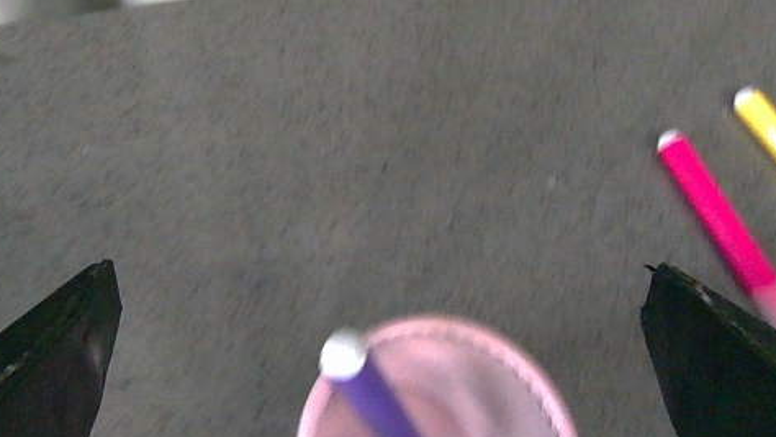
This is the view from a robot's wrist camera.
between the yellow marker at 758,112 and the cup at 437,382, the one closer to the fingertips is the cup.
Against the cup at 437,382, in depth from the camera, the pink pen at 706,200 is farther.
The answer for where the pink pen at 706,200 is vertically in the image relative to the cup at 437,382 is up.
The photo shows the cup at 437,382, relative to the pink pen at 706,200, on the left.
